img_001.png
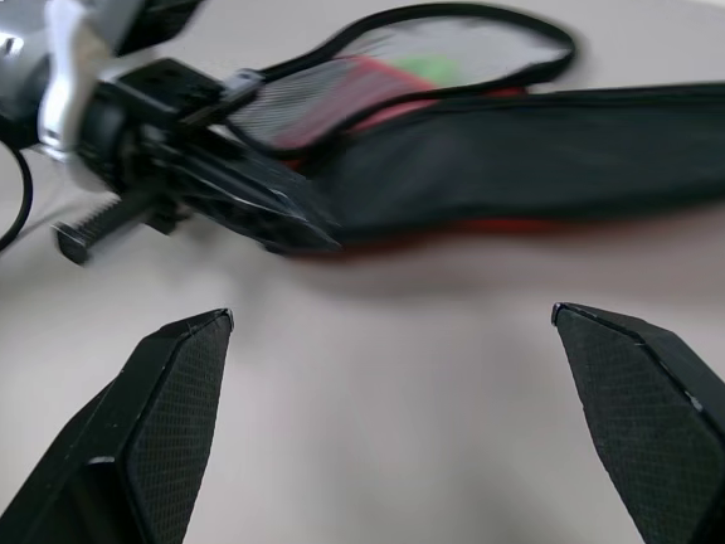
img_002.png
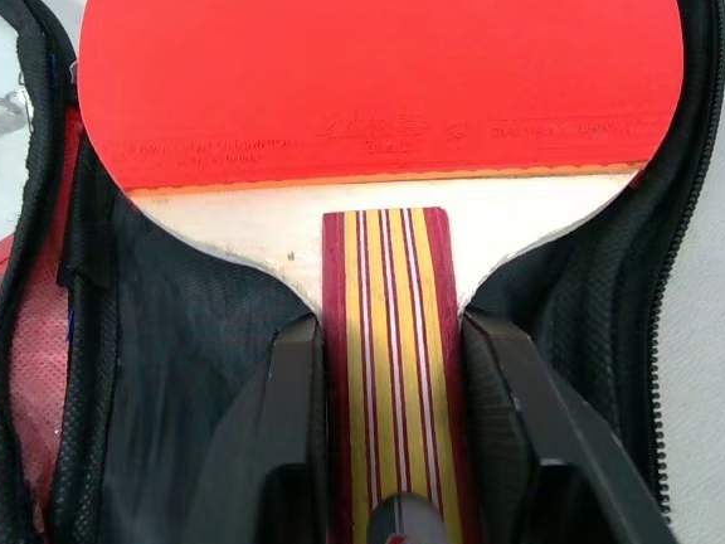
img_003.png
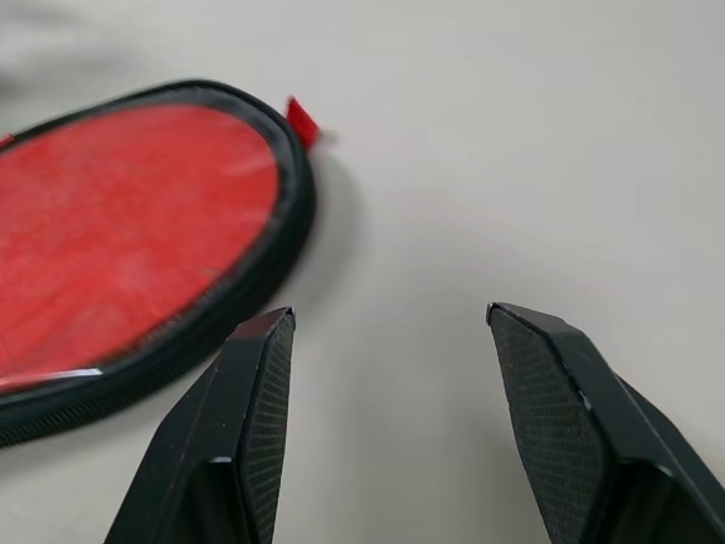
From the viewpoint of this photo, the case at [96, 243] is 19.5 centimetres away.
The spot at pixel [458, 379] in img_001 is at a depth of 19.3 centimetres.
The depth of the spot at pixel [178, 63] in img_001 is 21.5 centimetres.
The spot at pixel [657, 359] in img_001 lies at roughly 7.4 centimetres from the camera.
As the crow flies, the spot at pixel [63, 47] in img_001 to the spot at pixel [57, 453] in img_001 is 18.2 centimetres.
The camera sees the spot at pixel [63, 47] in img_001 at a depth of 18.3 centimetres.
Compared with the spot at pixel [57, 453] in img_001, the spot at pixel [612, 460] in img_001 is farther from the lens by 2.6 centimetres.
